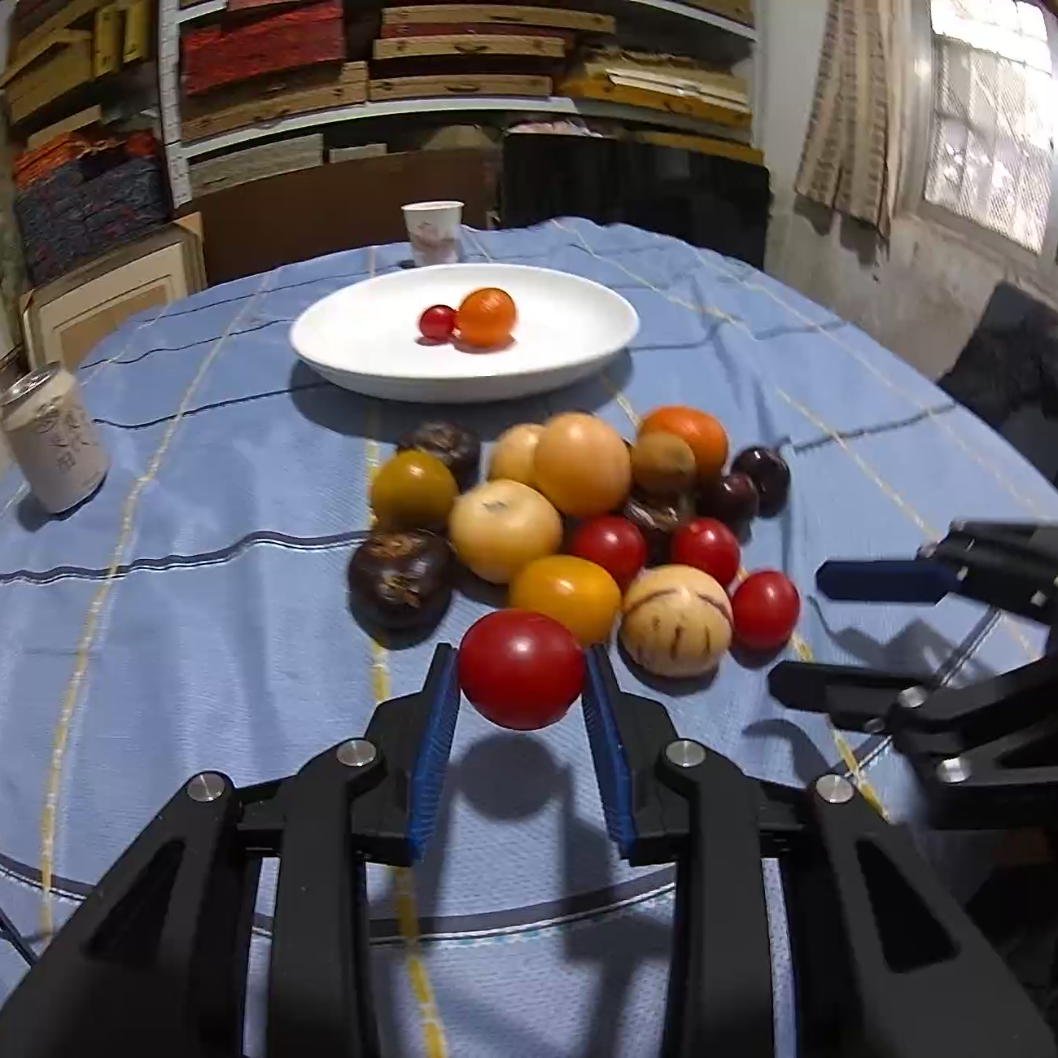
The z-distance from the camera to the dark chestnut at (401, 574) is 17.7 centimeters.
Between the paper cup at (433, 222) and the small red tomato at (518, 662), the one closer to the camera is the small red tomato.
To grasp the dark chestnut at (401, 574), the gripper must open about 3.9 centimeters.
